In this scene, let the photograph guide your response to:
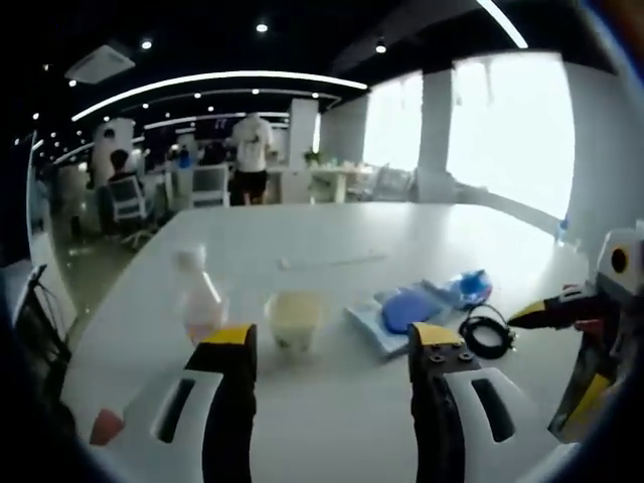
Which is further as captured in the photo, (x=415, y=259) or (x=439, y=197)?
(x=439, y=197)

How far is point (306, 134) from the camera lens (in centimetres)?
529.4

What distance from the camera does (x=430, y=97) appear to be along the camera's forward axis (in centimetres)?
252.8

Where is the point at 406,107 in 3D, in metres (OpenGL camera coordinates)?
(1.326, 2.272, -3.110)

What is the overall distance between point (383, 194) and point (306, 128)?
3815 millimetres

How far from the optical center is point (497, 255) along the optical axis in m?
0.613

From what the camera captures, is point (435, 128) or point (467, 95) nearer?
point (467, 95)

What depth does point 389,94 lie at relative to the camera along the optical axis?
3423mm

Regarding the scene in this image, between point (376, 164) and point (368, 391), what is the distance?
170.78 inches

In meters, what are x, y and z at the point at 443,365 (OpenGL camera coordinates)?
(0.042, -0.048, -0.060)

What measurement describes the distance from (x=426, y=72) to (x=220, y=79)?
4.027m

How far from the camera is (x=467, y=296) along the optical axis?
14.77 inches

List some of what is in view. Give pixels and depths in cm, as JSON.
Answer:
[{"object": "bottle", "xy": [198, 299], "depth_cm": 17.0}]

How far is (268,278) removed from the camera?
1.431 feet

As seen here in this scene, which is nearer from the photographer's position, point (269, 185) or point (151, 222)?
point (151, 222)

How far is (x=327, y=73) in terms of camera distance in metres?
3.519

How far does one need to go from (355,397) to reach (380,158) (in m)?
4.274

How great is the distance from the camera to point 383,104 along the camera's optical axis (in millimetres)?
3628
